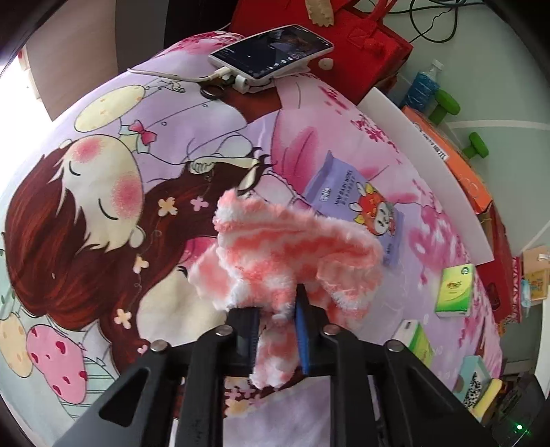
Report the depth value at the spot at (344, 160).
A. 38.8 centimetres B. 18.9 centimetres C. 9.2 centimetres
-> B.
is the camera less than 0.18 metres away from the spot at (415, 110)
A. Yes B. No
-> B.
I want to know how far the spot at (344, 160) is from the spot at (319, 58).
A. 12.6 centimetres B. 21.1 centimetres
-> B.
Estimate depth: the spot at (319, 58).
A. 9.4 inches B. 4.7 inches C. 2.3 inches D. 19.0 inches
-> A.
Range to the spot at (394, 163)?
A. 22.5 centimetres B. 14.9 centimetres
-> A.
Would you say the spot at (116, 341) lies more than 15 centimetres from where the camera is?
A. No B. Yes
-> A.
